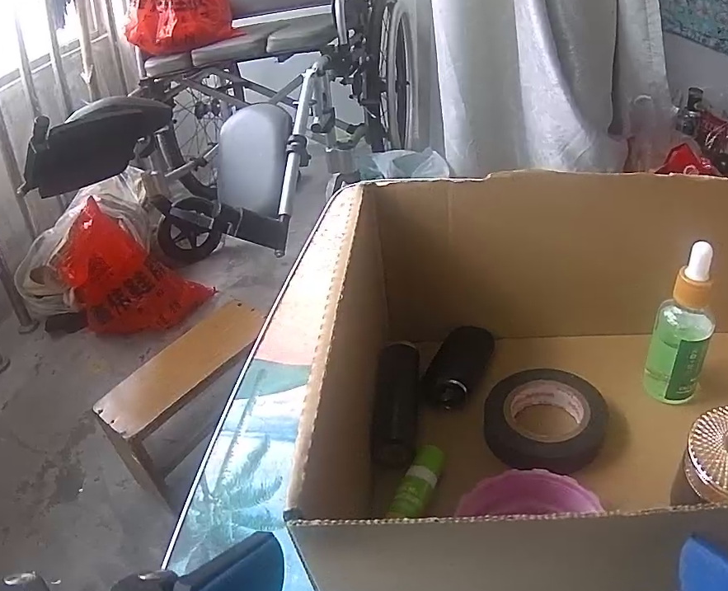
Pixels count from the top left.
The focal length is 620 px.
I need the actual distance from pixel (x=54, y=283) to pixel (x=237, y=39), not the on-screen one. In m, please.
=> Approx. 0.70m
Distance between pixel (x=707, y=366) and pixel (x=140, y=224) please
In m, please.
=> Approx. 1.35m
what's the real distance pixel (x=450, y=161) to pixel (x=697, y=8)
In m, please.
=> Approx. 1.05m
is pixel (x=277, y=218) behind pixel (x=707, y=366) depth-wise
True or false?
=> True
